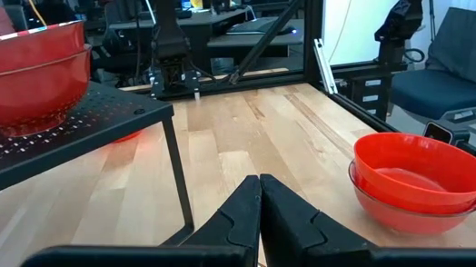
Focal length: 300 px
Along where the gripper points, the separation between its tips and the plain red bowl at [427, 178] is 20.0 cm.
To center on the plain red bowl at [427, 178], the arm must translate right.
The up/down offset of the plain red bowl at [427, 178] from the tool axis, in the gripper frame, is 10.1 cm down.
